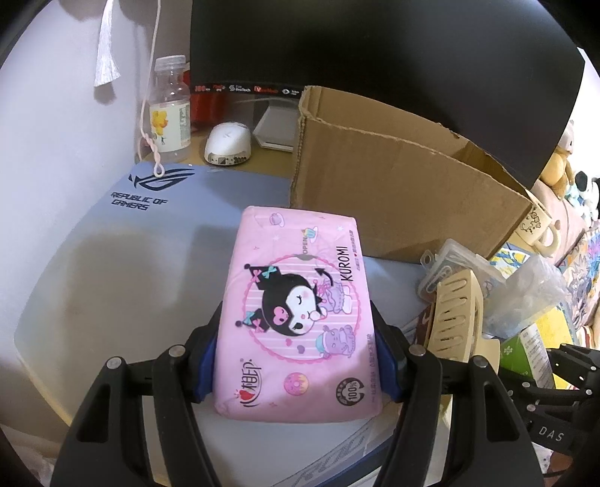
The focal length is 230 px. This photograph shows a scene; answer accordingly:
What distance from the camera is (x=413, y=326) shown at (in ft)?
0.499

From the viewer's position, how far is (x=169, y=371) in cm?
6.0

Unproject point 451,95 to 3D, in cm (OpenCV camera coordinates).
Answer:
(19.7, -19.2, 19.8)

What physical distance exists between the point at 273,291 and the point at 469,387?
0.287 ft

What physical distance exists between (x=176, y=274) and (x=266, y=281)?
9.6 centimetres

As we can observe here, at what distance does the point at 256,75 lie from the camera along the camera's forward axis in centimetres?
21.3

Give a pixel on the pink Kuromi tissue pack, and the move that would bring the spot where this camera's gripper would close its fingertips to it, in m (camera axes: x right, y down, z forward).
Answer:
(296,311), offset (0.000, -0.008, -0.040)

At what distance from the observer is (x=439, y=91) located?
199 mm

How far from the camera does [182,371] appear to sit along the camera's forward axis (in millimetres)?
65

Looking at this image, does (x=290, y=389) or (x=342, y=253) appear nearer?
(x=290, y=389)

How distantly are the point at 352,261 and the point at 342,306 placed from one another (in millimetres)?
25

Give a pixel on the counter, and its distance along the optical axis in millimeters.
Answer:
(113,281), 138 millimeters

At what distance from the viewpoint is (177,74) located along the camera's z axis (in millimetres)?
197

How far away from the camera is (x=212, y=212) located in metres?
0.206

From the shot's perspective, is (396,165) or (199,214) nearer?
(396,165)

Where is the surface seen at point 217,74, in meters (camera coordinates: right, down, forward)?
(-0.094, -0.205, 0.209)

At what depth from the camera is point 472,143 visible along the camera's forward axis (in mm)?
224

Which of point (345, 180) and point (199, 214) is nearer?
point (345, 180)

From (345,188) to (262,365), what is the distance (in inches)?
4.42
